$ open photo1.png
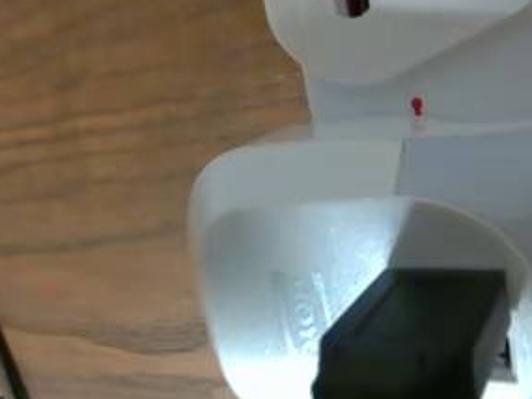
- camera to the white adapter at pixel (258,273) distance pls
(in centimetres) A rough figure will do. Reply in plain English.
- I'd say 9 cm.
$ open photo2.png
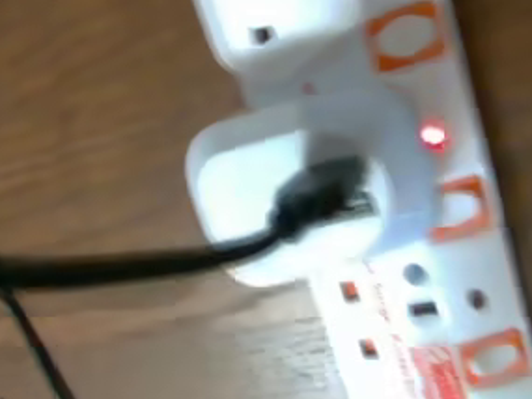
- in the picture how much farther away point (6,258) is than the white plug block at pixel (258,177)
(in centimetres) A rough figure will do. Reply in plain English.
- It's 11 cm deeper.
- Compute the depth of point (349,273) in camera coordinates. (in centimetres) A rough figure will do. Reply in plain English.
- I'd estimate 20 cm.
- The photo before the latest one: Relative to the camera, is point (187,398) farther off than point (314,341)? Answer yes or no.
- Yes.
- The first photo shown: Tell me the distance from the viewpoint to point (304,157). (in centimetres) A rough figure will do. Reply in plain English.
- Close to 9 cm.
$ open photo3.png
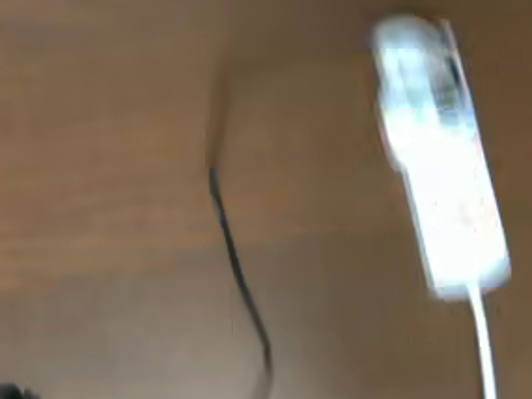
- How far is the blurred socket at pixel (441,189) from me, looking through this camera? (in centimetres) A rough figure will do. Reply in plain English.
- It's about 47 cm away.
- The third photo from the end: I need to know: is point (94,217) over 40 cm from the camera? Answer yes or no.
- No.
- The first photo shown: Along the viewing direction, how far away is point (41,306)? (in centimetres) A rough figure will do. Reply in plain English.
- Around 21 cm.
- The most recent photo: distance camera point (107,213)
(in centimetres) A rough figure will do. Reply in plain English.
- Approximately 50 cm.
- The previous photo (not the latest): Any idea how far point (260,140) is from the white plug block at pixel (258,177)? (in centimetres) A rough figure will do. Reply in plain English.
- Roughly 1 cm.
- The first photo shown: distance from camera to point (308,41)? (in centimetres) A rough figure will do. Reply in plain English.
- Close to 11 cm.
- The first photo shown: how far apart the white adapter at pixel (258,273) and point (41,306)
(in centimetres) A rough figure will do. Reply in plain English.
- Around 14 cm.
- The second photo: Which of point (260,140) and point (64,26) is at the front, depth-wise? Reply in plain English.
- That's point (260,140).
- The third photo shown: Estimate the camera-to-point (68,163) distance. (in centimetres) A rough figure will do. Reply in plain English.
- About 51 cm from the camera.
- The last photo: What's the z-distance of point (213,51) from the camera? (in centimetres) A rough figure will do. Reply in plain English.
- Close to 52 cm.
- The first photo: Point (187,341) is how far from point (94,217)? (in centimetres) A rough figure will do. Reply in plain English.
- Estimated: 5 cm.
